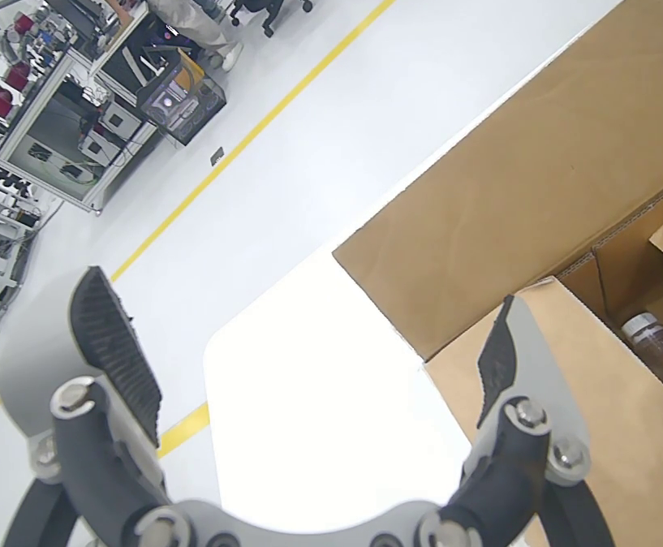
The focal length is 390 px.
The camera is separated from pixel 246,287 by one hundred seventy-four centimetres.
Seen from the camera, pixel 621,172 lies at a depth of twenty-seven centimetres.
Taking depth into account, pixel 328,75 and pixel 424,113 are seventy-five centimetres apart.
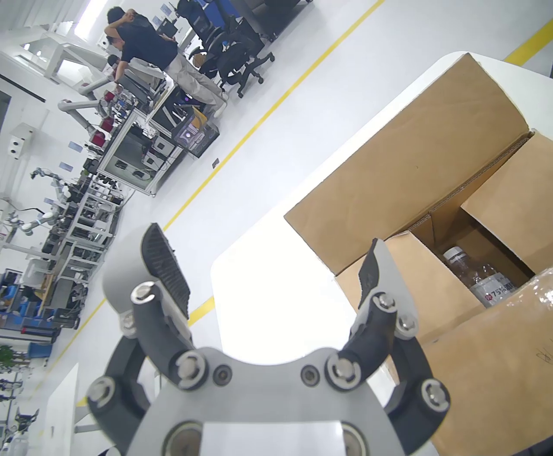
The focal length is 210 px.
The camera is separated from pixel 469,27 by one hundred five centimetres.
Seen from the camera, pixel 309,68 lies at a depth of one hundred ninety centimetres.
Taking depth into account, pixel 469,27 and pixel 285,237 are one hundred seventy-seven centimetres apart.
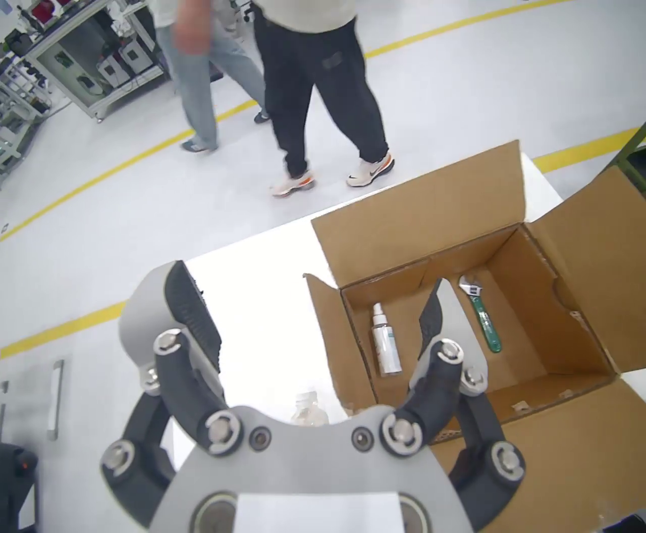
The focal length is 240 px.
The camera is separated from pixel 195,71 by one hundred twenty-one centimetres.
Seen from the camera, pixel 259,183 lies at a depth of one hundred forty-nine centimetres.
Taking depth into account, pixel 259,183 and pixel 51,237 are one hundred ninety-four centimetres apart.
